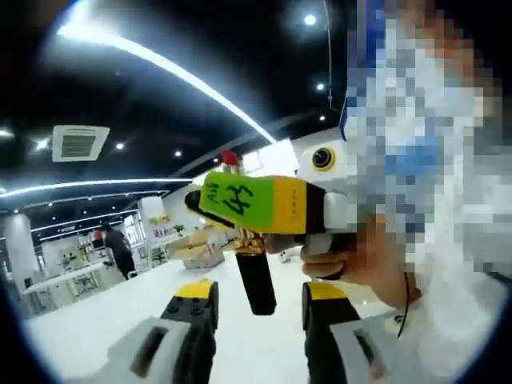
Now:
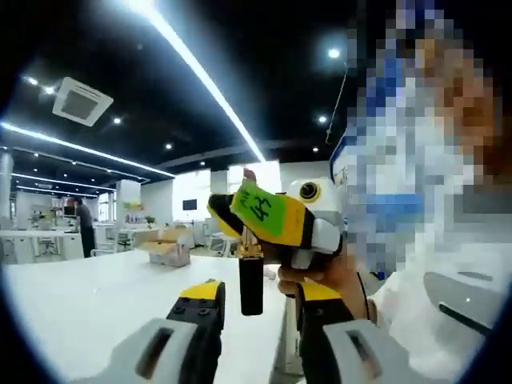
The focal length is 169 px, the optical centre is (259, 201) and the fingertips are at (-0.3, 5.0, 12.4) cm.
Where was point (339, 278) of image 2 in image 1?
[371, 251]
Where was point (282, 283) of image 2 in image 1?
[307, 266]
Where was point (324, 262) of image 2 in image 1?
[346, 242]
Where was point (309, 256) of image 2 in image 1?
[326, 239]
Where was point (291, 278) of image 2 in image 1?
[320, 259]
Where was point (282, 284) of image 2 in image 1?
[307, 267]
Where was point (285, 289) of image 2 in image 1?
[313, 271]
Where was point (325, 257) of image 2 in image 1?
[346, 236]
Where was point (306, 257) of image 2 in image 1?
[324, 240]
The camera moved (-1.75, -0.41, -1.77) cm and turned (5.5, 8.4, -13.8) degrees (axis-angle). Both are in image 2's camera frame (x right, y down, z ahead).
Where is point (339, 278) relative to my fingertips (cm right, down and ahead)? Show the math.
Match in image 1: (371, 251)
Lens distortion: too large to triangulate
Depth ≈ 17.4 cm
Right of the camera ≈ 9.8 cm
Down from the camera ≈ 9.3 cm
From the fingertips = (right, down, depth) - fingertips = (9.8, 9.3, 17.4) - (-0.3, 5.0, 12.4) = (10.1, 4.3, 5.0) cm
Between the fingers? no
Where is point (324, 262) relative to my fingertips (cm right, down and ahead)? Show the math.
Match in image 1: (346, 242)
Lens distortion: too large to triangulate
Depth ≈ 18.4 cm
Right of the camera ≈ 7.8 cm
Down from the camera ≈ 7.3 cm
From the fingertips = (right, down, depth) - fingertips = (7.8, 7.3, 18.4) - (-0.3, 5.0, 12.4) = (8.1, 2.3, 6.0) cm
Between the fingers? no
